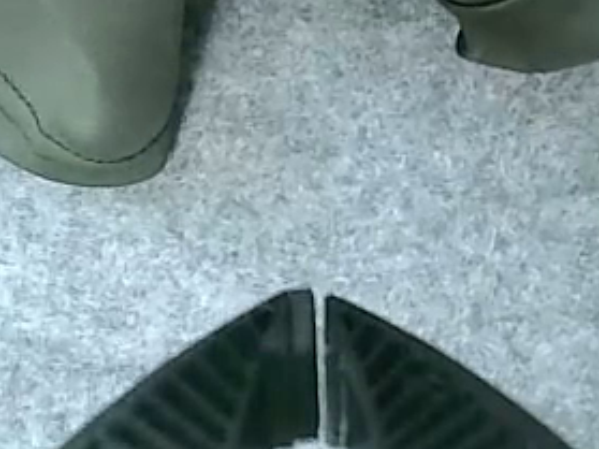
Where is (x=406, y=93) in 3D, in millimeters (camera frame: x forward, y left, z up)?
(216, -24, 29)

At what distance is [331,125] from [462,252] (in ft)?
0.142

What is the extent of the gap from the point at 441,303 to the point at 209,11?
0.088 meters

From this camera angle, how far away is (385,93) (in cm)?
21.6

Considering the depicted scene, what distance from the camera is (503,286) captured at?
0.229 meters

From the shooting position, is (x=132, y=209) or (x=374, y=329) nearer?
(x=374, y=329)

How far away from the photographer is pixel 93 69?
182 millimetres

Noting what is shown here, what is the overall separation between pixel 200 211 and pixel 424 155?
5.5cm

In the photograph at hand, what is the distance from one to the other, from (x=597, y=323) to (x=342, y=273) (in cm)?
6.2

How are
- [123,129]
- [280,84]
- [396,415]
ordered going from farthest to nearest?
[280,84], [123,129], [396,415]

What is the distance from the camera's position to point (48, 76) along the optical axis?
0.199m

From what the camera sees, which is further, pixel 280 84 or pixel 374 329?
pixel 280 84

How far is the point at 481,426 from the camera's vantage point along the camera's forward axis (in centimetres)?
10.6

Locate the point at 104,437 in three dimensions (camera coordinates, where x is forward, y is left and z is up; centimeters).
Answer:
(10.5, 2.0, -2.2)

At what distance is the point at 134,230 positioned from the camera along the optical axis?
0.239 m

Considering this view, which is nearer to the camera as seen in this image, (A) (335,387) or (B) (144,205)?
(A) (335,387)

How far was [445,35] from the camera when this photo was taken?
0.209 meters

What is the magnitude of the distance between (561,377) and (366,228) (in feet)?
0.198

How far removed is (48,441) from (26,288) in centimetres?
4.4

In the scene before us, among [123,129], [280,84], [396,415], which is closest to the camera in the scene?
[396,415]

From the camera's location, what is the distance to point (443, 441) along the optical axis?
104 millimetres

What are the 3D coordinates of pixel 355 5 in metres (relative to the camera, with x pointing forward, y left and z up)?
(0.210, -0.012, 0.048)

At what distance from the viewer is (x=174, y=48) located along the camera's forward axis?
19.5cm
